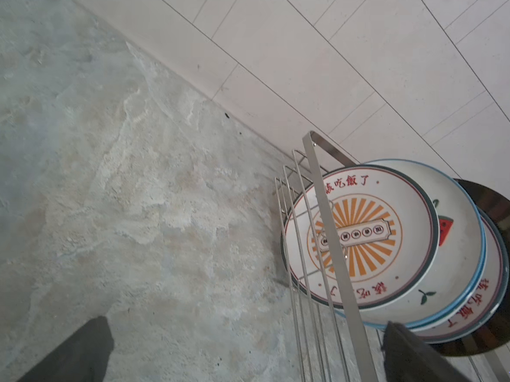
Input: If the gripper stays put, must the sunburst plate @ x=356, y=237 move to the right to align with it?
[A] Yes
[B] No
Output: [B]
Input: In this gripper-camera shot, is the rack @ x=352, y=322 positioned more than 30 centimetres from the fingertips, measured point to point?
[A] Yes
[B] No
Output: [B]
Input: If the goal is to move the gripper toward the watermelon plate @ x=456, y=245, is the correct sideways direction left or right?
[A] right
[B] left
Output: [A]
Input: If the robot picked up the watermelon plate @ x=456, y=245, which way would it have to carry it in the image to reach the rack @ x=352, y=322, down or up?
[A] down
[B] up
Output: [A]
Input: With the camera as the reference point, is the rack @ x=352, y=322 closer or farther than the sunburst plate @ x=356, y=237?
[A] farther
[B] closer
Output: [B]
Input: Would a 24 centimetres advance along the gripper axis move the fingertips beyond the level of the watermelon plate @ x=456, y=245?
[A] Yes
[B] No
Output: [A]
